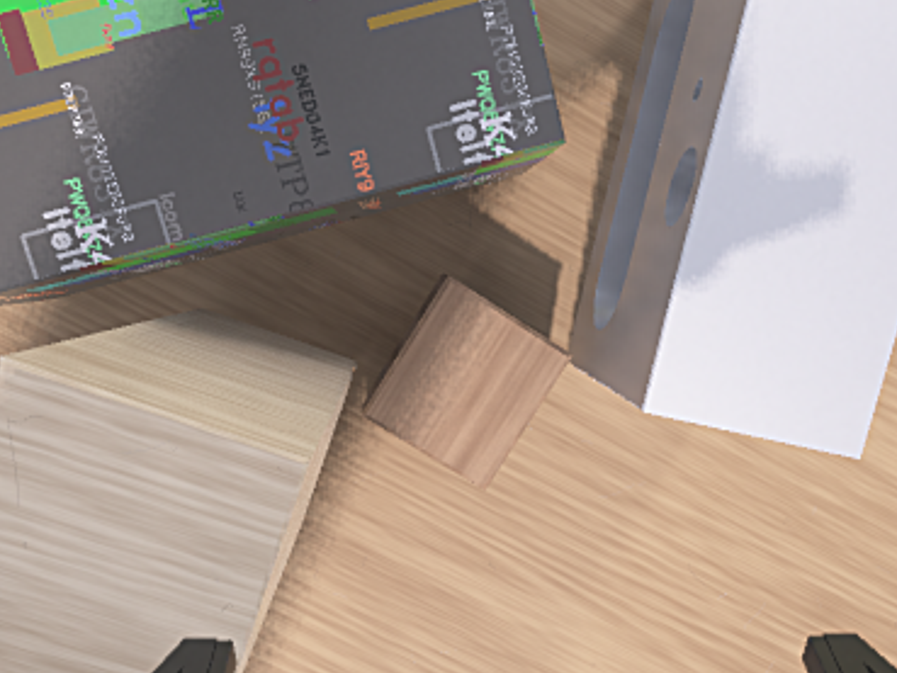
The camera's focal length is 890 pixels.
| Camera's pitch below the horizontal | 84° |
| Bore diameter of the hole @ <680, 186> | 1.9 cm |
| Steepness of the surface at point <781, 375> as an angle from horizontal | 0° |
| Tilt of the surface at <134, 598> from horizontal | 0° |
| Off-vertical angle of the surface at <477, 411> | 90° |
